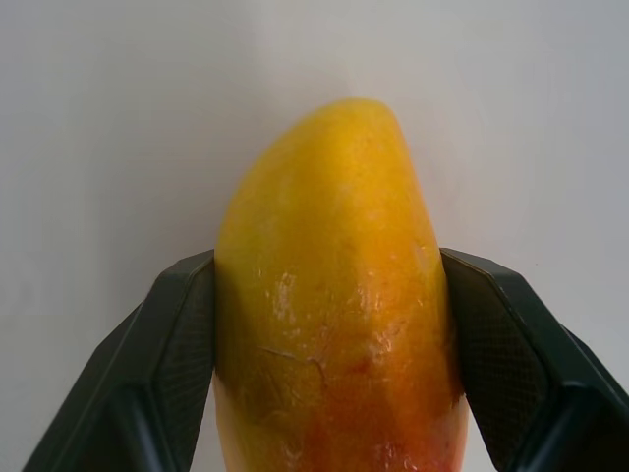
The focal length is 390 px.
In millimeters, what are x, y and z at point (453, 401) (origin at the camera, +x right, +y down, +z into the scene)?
(29, 33, 77)

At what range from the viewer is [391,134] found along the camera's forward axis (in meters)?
0.083

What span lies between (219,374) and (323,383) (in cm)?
2.5

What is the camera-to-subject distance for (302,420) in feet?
0.220

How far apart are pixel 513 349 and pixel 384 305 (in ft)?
0.072

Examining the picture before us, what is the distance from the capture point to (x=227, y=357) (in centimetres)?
7.7

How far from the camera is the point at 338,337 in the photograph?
0.219 ft

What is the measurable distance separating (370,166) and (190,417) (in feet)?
0.185

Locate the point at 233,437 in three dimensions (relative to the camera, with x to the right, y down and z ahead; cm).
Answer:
(-1.5, 4.0, 7.7)

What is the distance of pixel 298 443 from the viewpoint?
67mm

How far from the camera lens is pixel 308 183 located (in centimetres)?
7.4

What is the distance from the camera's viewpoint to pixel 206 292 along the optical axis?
0.252 ft

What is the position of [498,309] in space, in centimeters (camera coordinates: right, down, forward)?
(3.3, 1.3, 6.8)

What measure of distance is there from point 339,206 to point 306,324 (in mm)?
22

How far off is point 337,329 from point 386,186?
29mm

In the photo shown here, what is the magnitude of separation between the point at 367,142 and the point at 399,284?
2.9 cm

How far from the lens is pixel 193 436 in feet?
0.223

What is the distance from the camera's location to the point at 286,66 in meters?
0.120
